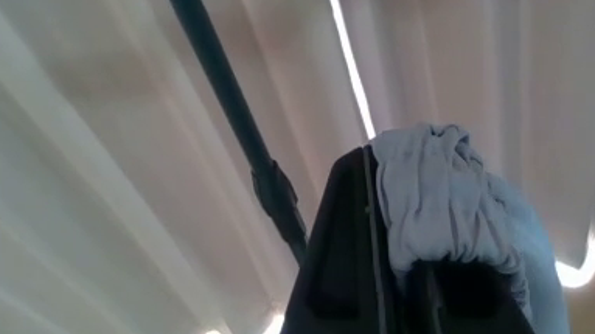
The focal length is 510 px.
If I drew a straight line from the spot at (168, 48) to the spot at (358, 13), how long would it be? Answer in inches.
9.7 inches

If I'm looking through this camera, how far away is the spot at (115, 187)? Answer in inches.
33.8 inches

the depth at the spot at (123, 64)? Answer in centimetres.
69.2 centimetres

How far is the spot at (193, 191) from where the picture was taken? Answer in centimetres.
87.8 centimetres

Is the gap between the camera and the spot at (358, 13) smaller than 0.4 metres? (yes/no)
no

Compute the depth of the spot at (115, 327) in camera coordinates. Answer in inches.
45.1 inches

